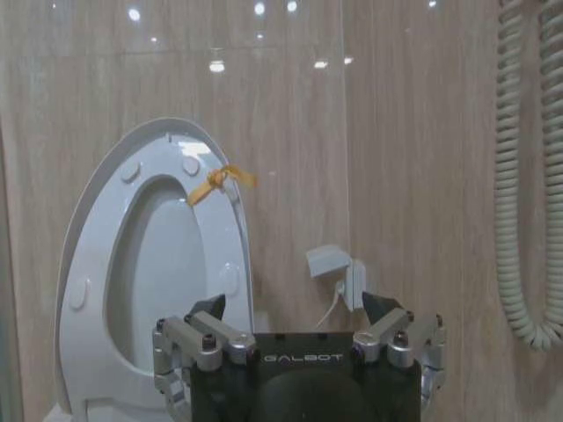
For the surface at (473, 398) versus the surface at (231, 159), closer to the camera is the surface at (473, 398).
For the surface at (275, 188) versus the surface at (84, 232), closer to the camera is the surface at (84, 232).
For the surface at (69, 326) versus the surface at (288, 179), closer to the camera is the surface at (69, 326).
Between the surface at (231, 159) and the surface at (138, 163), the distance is 12.9 inches.
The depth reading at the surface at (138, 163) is 24.4 inches.
